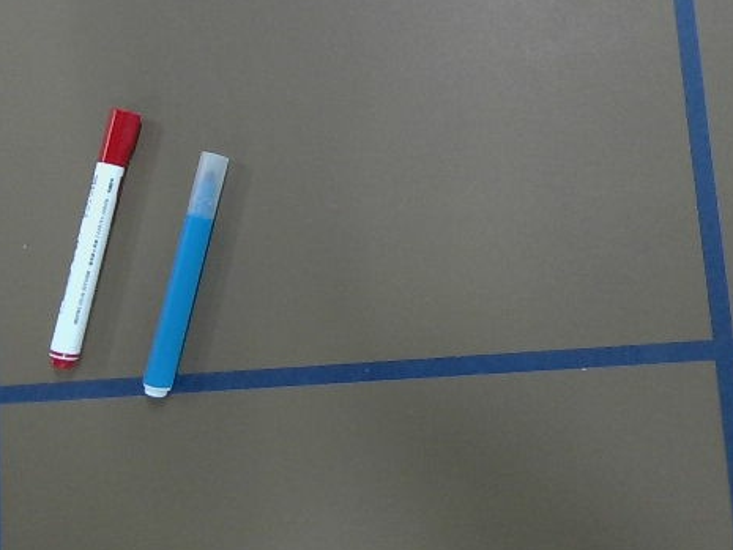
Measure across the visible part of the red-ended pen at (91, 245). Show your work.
Physical size ≈ 14.4 cm
Endpoints: (59, 368), (127, 111)
Apparent size = sqrt((127 - 59)^2 + (368 - 111)^2) = 266 px
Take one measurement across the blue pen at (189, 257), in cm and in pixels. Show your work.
Physical size ≈ 13.2 cm
Endpoints: (155, 395), (216, 154)
Apparent size = sqrt((216 - 155)^2 + (395 - 154)^2) = 249 px
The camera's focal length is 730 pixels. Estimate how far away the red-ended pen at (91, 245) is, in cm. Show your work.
Depth = focal length * physical size / apparent size = 730 * 14.4 / 266 = 39.5 cm
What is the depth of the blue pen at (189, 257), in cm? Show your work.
Depth = focal length * physical size / apparent size = 730 * 13.2 / 249 = 38.7 cm
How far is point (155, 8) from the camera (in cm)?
41.8
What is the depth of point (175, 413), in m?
0.395
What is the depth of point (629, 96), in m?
0.382
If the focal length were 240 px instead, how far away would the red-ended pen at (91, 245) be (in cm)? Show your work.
Depth = focal length * physical size / apparent size = 240 * 14.4 / 266 = 13.0 cm
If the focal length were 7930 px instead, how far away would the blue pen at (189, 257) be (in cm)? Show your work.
Depth = focal length * physical size / apparent size = 7930 * 13.2 / 249 = 420.4 cm
